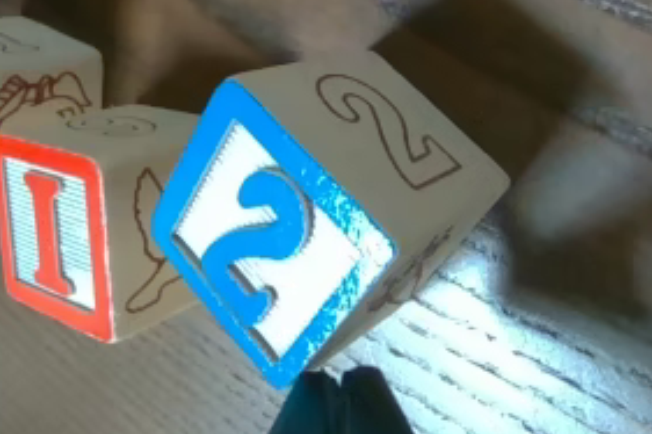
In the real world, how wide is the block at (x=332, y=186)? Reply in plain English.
The block at (x=332, y=186) is roughly 4.0 cm across.
